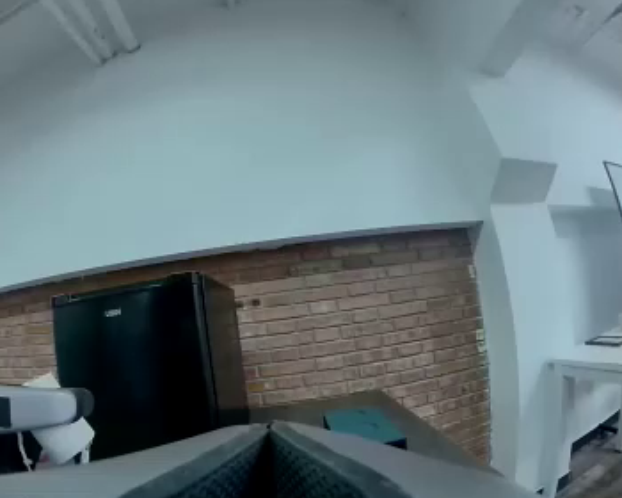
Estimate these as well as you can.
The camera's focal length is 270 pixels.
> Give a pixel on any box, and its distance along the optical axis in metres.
[370, 418], 0.617 m
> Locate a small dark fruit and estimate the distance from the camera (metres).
not in view
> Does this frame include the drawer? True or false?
false
